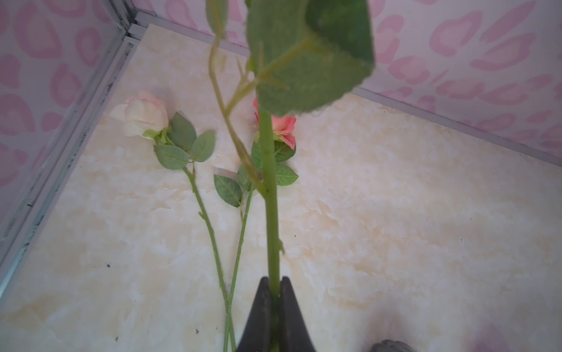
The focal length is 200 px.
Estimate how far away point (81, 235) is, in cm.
26.8
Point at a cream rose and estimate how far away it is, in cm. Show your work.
Pixel: (143, 115)
Edges: (122, 129), (163, 102)
Size in pixels = sqrt((163 - 122)^2 + (129 - 102)^2) = 49 px
True size: about 6.7 cm
Depth = focal length * true size / size in pixels = 200 * 6.7 / 49 = 27.3 cm
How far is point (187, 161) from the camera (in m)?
0.31
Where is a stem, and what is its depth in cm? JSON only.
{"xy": [235, 274], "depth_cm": 28.2}
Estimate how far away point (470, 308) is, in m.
0.33
